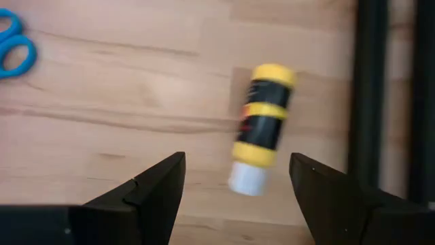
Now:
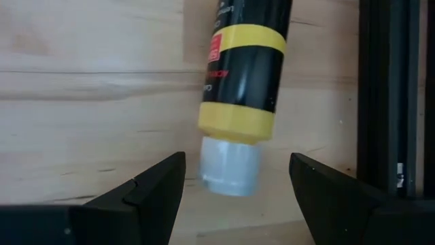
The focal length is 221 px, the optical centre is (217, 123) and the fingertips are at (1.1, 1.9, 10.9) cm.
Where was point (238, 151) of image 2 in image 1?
[253, 170]
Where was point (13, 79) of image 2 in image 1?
[141, 118]
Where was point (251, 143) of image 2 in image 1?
[261, 167]
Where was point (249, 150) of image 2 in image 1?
[260, 171]
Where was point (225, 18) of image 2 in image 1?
[252, 97]
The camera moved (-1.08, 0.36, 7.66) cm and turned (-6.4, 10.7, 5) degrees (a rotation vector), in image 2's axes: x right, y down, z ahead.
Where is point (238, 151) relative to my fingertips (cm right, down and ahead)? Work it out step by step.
In image 1: (253, 170)
Lens distortion: small
With the camera's turn undone = (253, 170) rotated by (6.4, -10.7, -5) degrees = (214, 143)
Parallax in x = 214 - 238 = -24 px
Pixels from centre = 214 - 217 = -3 px
Depth = (focal length · move right - pixels from centre · move ahead) / parallax = (221 · (-1.08) - (-3) · 7.66) / (-24) = (-238.68 - (-22.98)) / (-24) = -215.7 / (-24) = 9.0 cm
Right of the camera = (x - centre x) · depth / focal length = (238 - 217) · 9.0 / 221 = 0.9 cm
Down from the camera = (y - centre y) · depth / focal length = (151 - 123) · 9.0 / 221 = 1.1 cm
From the fingertips = (right, down, depth) - fingertips = (0.9, 1.1, 9.0) - (1.1, 1.9, 10.9) = (-0.2, -0.8, -1.9) cm
If I closed now, would that point be between the fingertips? maybe
